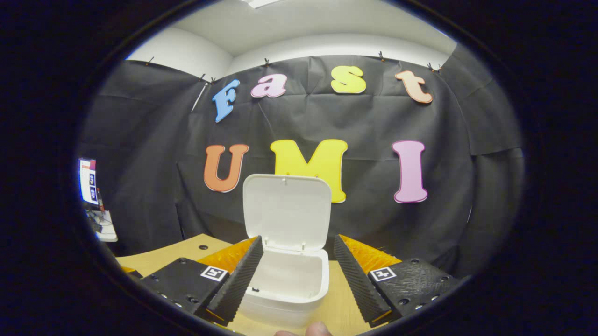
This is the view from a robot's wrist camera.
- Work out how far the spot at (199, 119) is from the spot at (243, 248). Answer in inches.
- about 44.0in
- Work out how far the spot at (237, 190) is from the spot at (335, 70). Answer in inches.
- about 36.2in
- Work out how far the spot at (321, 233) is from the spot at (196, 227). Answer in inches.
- about 36.7in
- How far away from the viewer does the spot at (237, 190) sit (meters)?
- about 0.710m
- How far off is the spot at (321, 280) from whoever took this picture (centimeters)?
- about 19.4cm
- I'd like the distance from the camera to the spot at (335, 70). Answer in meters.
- about 0.625m
